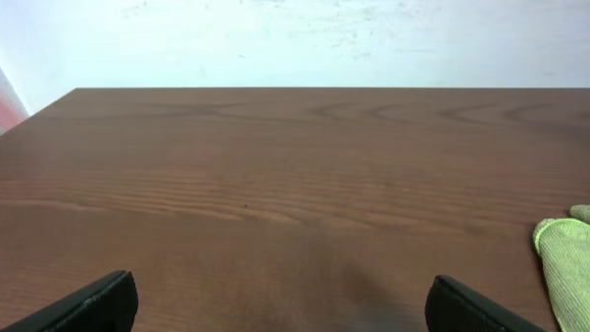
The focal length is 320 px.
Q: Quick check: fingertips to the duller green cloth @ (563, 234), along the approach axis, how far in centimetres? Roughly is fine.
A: 16 cm
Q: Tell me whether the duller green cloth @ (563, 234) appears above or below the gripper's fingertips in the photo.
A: above
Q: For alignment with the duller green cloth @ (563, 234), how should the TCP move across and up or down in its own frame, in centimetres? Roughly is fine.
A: right 25 cm; down 9 cm
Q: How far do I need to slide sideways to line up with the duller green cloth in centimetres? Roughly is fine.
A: right 25 cm
